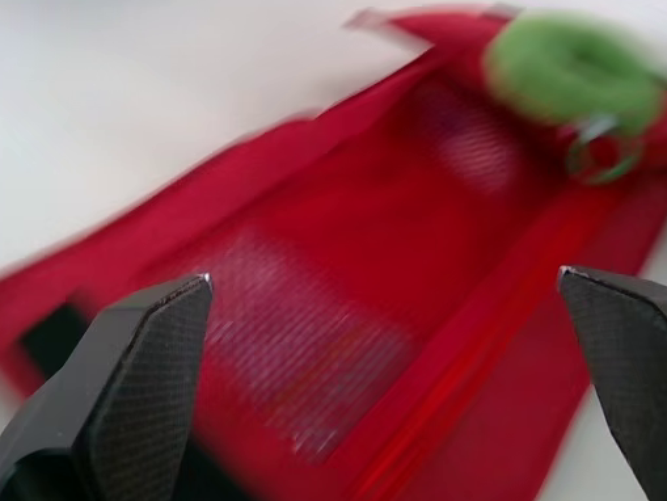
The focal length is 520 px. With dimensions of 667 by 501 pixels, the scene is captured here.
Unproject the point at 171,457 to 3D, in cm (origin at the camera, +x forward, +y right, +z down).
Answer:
(7.8, -2.4, 3.1)

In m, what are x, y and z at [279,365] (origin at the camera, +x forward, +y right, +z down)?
(0.174, -0.018, 0.039)

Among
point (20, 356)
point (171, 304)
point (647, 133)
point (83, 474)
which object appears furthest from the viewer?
point (647, 133)

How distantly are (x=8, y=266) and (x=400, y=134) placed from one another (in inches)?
7.02

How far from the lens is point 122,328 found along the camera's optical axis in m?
0.072

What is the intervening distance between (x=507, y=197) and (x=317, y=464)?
0.150 metres

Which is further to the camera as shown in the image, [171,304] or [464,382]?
[464,382]

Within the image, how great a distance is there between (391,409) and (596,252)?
0.123m

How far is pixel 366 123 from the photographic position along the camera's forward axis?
0.841ft

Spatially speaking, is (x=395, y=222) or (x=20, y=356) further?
(x=395, y=222)

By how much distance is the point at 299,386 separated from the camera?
0.557 feet

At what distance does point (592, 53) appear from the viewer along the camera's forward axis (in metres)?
0.222

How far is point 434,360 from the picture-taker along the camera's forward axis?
0.591 ft

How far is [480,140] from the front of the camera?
10.20 inches

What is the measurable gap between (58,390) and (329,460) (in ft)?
0.351

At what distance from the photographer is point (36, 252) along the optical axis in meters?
0.188

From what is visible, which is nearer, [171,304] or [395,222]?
[171,304]

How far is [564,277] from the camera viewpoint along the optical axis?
10.4 cm

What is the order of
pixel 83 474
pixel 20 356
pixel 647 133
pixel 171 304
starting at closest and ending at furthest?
1. pixel 83 474
2. pixel 171 304
3. pixel 20 356
4. pixel 647 133

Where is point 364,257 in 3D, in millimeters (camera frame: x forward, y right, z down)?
(208, 13, 3)

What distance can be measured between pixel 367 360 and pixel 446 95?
166 mm

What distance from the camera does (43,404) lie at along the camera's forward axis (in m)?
0.061

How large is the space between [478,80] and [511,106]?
0.029 metres
